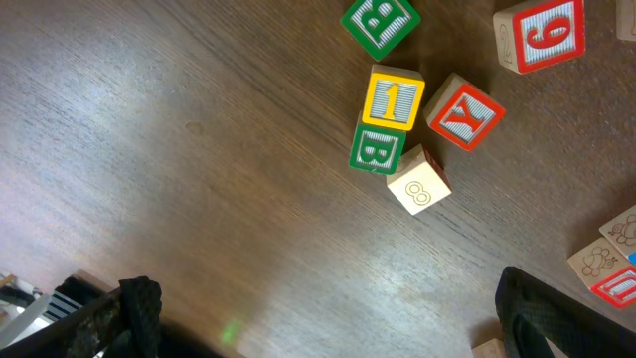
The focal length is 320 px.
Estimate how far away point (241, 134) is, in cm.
24.5
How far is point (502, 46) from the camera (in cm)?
17.9
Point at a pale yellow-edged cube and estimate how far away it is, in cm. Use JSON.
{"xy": [418, 185], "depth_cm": 20.7}
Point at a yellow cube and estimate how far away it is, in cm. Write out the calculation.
Pixel: (396, 84)
Edge pixels: (388, 127), (399, 69)
Apparent size = √((399 − 388)² + (127 − 69)²) = 59 px
Real size ≈ 3.4 cm
Depth = focal length × real size / apparent size = 320 × 3.4 / 59 = 18.4 cm
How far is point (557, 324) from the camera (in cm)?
6.5
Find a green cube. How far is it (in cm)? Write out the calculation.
Pixel: (379, 140)
Edge pixels: (352, 144), (400, 154)
Apparent size = √((400 − 352)² + (154 − 144)²) = 49 px
Real size ≈ 3.0 cm
Depth = focal length × real size / apparent size = 320 × 3.0 / 49 = 19.6 cm
